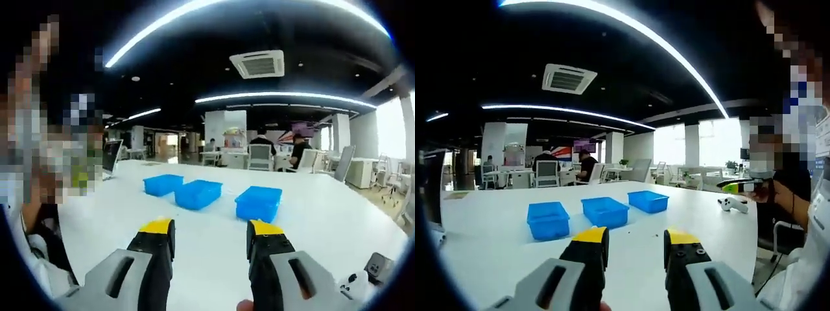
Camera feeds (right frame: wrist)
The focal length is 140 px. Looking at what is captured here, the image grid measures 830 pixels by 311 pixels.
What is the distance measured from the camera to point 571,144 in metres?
5.042

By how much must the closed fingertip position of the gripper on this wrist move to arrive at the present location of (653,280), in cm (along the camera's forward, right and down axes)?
(5.2, 4.0, 15.1)

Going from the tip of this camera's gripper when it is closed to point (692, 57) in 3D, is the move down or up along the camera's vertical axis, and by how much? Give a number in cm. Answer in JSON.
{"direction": "up", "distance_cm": 188.3}

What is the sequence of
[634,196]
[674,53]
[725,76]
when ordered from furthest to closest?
[725,76] → [674,53] → [634,196]

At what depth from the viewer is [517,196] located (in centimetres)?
60.8

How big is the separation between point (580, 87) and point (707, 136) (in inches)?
151.76

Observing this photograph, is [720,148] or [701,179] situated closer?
[701,179]

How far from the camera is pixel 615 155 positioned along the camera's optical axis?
17.002 feet

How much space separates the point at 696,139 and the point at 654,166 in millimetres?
1822

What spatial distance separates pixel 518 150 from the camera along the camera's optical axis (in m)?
2.685

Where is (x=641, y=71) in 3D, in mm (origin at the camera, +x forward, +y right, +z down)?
(2116, 161, -1783)

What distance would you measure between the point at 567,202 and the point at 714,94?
131.57 inches

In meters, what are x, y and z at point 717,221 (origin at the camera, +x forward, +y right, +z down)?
(0.395, 0.309, 0.199)

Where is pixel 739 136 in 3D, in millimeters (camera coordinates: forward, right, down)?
(3151, 3251, -902)

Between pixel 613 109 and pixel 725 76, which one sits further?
pixel 613 109

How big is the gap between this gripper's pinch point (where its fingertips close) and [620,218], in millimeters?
318

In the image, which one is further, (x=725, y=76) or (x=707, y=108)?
(x=707, y=108)

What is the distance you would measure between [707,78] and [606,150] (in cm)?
421.9

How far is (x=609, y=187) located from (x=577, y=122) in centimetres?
418.6

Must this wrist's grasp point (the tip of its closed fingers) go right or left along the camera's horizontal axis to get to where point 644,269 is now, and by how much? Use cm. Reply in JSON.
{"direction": "right", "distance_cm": 2.6}

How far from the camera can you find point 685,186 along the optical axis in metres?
3.979

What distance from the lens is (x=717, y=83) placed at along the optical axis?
2.168 meters

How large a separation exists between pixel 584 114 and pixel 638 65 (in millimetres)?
2706

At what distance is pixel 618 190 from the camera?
0.993 m

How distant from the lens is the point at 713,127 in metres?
3.730

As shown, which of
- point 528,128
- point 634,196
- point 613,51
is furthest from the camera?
point 528,128

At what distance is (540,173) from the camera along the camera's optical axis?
2.130m
